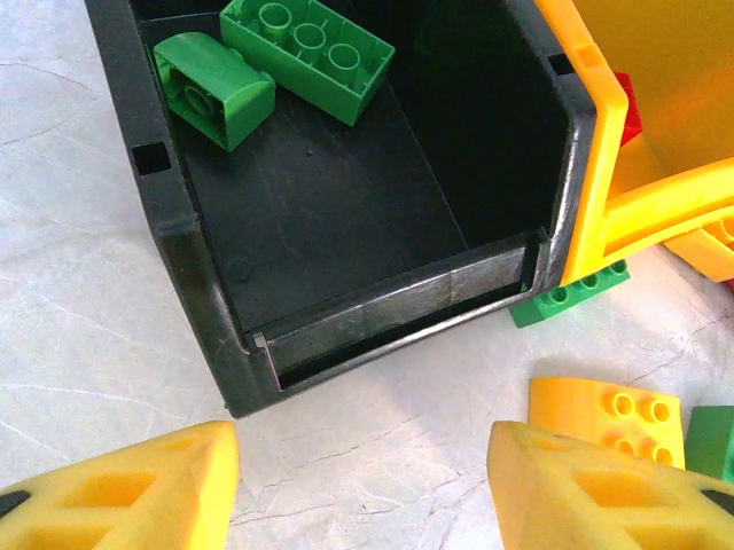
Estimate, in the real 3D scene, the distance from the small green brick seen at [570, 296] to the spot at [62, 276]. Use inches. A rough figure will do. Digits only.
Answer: 7
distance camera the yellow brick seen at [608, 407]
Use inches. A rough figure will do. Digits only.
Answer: 6
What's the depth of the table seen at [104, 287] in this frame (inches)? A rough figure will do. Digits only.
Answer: 6
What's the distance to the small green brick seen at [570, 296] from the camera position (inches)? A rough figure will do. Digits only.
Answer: 7
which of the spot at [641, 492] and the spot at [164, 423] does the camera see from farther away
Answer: spot at [164, 423]
